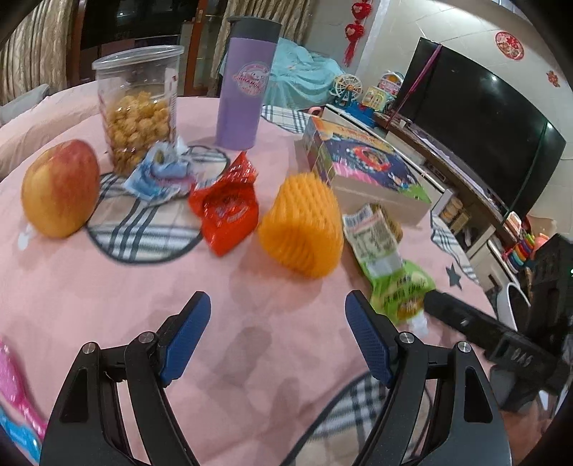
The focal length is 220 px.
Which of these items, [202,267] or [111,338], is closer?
[111,338]

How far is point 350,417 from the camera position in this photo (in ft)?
0.352

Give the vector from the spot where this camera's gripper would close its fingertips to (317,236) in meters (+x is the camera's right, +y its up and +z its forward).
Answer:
(0.028, 0.035, 0.016)

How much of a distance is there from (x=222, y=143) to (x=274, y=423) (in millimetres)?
317

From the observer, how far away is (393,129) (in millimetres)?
1175

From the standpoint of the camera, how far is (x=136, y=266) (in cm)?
14.2

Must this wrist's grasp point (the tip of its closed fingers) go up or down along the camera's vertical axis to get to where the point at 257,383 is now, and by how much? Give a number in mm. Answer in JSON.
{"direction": "down", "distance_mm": 57}

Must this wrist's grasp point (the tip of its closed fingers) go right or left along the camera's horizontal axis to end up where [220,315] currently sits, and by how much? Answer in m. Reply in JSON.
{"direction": "left", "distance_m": 0.037}

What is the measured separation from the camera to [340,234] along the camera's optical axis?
0.521 ft

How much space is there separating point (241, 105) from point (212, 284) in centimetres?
22.3

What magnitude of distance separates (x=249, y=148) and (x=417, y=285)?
27.5 centimetres

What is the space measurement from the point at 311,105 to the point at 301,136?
4.702ft

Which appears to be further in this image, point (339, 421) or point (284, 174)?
point (284, 174)

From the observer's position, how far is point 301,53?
1.457 m

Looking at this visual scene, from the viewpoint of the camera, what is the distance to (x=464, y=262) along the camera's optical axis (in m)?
0.262

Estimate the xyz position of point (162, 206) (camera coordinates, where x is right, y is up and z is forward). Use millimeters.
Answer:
(-106, 27, 185)

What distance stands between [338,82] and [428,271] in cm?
172.4

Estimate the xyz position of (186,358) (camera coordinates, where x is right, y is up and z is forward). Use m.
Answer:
(-0.037, -0.050, 0.075)

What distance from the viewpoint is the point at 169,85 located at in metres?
0.171

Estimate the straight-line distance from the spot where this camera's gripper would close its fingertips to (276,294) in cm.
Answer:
3.2

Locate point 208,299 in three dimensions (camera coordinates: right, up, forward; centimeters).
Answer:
(-3.6, -3.4, 11.0)

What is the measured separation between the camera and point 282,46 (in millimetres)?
1448

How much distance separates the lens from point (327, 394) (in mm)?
118

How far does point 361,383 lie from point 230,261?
139mm

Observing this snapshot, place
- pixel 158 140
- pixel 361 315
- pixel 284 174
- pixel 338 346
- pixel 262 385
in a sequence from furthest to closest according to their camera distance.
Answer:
1. pixel 284 174
2. pixel 158 140
3. pixel 338 346
4. pixel 262 385
5. pixel 361 315

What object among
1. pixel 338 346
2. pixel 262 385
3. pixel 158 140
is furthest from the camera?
pixel 158 140

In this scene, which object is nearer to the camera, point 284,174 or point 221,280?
point 221,280
